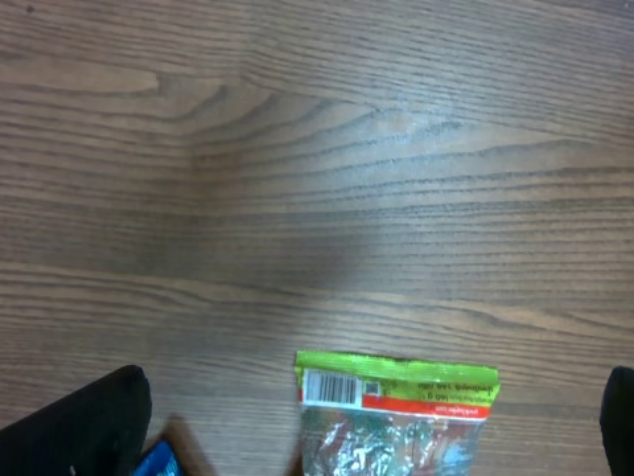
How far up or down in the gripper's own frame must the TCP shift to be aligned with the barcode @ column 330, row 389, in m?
Down by 0.13 m.
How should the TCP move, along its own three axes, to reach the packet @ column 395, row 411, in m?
Right by 0.02 m; down by 0.15 m; forward by 0.13 m.
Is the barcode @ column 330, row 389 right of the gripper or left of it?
Left.
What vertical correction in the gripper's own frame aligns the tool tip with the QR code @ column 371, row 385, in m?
Down by 0.14 m.
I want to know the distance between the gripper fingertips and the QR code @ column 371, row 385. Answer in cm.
Roughly 20 cm.
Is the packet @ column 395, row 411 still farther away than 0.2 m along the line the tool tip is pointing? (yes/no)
No.
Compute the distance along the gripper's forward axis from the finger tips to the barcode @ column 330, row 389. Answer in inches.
Roughly 5 in.
